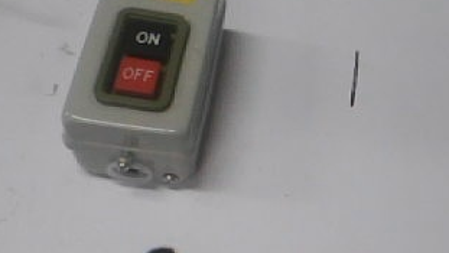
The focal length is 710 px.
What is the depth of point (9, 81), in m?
0.36
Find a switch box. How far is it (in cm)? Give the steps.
Location: (140, 94)
Opposite edges: (78, 61), (211, 87)
Size in the image = √((211 - 78)² + (87 - 61)²) = 136 px
True size ≈ 5.9 cm
Distance from the camera = focal length × true size / size in the image = 710 × 5.9 / 136 = 30.8 cm
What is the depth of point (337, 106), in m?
0.38
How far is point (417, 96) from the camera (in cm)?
39.2
